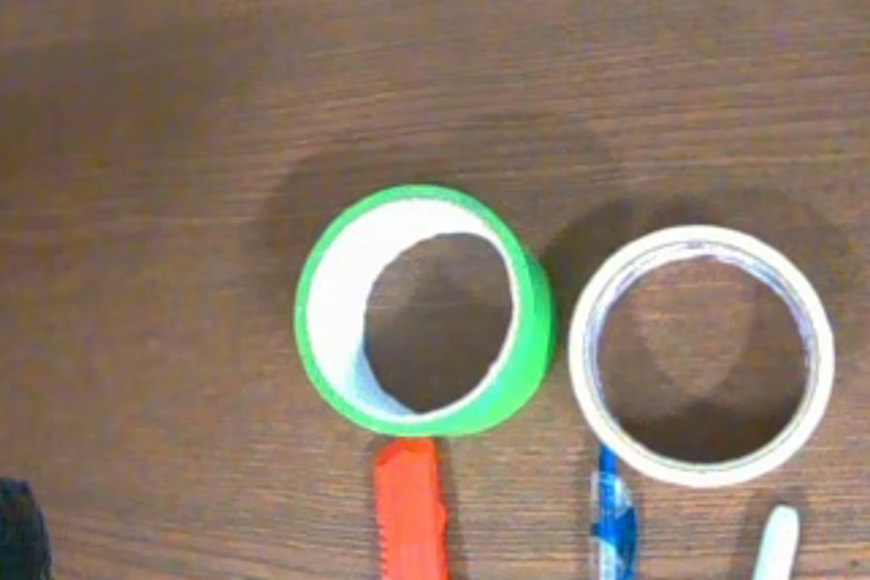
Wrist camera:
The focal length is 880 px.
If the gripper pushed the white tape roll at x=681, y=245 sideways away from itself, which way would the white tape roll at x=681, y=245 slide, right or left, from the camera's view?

right

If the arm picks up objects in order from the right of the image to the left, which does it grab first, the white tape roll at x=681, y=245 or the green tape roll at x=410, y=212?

the white tape roll

